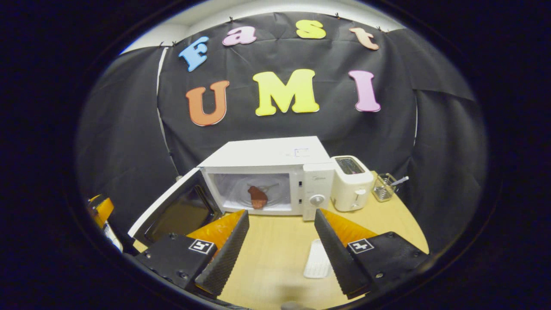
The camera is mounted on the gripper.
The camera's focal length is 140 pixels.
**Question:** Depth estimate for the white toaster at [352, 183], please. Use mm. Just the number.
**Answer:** 373

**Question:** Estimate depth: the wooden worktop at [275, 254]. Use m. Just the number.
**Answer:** 0.31

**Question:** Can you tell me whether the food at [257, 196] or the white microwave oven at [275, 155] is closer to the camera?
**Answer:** white microwave oven

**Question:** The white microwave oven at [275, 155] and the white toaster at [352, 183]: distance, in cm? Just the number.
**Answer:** 26

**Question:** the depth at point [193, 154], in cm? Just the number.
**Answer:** 78

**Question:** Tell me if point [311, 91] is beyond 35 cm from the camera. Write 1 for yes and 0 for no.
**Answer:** 1

